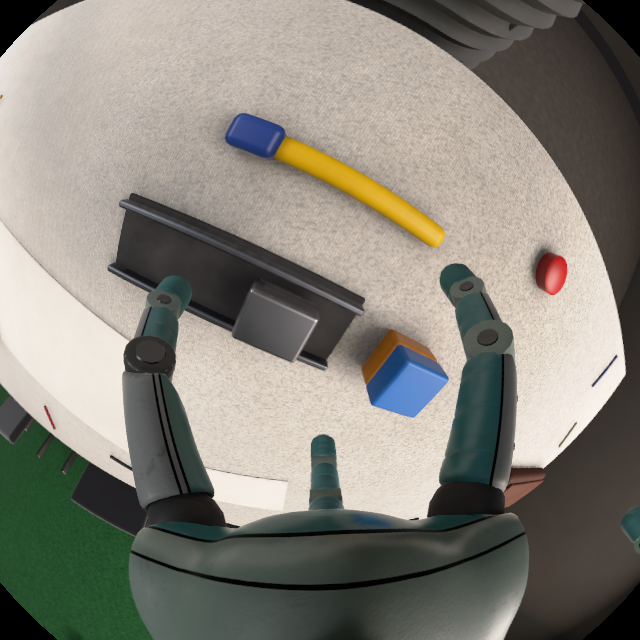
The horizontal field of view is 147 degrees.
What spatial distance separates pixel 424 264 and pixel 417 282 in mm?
19

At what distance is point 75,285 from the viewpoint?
0.21 meters

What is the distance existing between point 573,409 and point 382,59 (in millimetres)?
843

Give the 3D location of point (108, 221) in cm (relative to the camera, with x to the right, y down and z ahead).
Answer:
(-22.7, -10.6, 18.5)

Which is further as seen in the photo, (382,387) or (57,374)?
(57,374)

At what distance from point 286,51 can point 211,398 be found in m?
0.39

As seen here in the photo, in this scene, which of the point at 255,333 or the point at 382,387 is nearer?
the point at 255,333

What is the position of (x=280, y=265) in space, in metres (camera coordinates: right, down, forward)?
(-0.034, -0.047, 0.210)

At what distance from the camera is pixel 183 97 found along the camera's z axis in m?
0.14

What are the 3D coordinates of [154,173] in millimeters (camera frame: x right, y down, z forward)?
(-156, -138, 170)

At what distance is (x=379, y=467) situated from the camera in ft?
1.26

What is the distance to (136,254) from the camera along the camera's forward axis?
0.20m

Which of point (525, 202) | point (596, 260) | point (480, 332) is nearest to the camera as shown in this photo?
point (480, 332)

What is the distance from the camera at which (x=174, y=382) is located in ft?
0.92

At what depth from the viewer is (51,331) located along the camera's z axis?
23.6cm

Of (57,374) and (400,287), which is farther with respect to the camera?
(57,374)

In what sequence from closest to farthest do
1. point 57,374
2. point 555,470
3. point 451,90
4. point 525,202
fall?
point 451,90 → point 525,202 → point 57,374 → point 555,470

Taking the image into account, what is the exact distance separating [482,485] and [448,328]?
0.25 meters

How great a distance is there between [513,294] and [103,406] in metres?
0.65

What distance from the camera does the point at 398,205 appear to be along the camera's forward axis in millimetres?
180

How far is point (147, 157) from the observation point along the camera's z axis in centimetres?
16.2

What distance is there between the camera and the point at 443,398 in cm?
30.9

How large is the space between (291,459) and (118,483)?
4.332 feet
